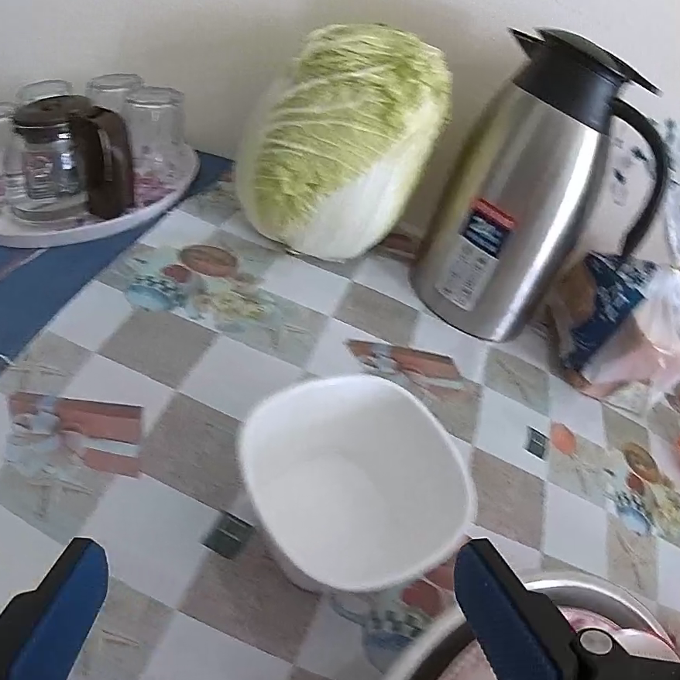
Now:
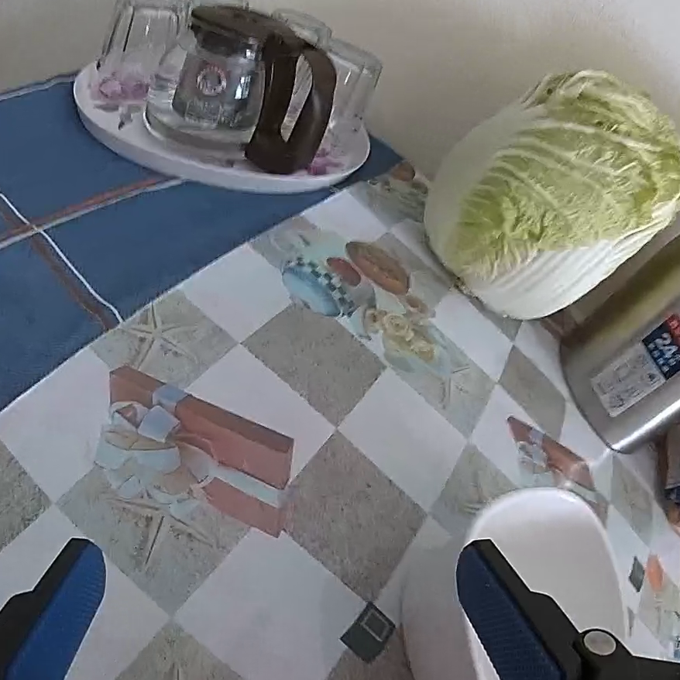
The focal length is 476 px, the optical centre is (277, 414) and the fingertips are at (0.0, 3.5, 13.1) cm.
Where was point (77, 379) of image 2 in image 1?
out of view
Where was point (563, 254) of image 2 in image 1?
[345, 190]
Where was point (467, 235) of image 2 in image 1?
[263, 208]
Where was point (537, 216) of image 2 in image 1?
[308, 169]
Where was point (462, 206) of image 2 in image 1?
[252, 186]
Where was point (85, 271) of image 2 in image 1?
out of view
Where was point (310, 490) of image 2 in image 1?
[161, 439]
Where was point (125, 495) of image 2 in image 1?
[28, 475]
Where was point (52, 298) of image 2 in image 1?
out of view
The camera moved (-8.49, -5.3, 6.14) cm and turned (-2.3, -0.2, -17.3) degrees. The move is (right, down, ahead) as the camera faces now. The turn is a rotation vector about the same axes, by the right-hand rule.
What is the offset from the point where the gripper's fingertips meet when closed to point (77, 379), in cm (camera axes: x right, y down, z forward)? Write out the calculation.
Same point in image 1: out of view, so can't triangulate
Depth ≈ 20.6 cm
Right of the camera ≈ -9.3 cm
Down from the camera ≈ -1.6 cm
From the fingertips = (right, down, depth) - fingertips = (-9.3, -1.6, 20.6) - (0.0, 3.5, 13.1) = (-9.3, -5.1, 7.5) cm
Between the fingers? no
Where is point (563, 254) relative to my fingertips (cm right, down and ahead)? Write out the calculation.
Same point in image 1: (345, 190)
Lens distortion: too large to triangulate
Depth ≈ 25.8 cm
Right of the camera ≈ 18.7 cm
Down from the camera ≈ -10.5 cm
From the fingertips = (right, down, depth) - fingertips = (18.7, -10.5, 25.8) - (0.0, 3.5, 13.1) = (18.7, -14.0, 12.7) cm
Between the fingers? no
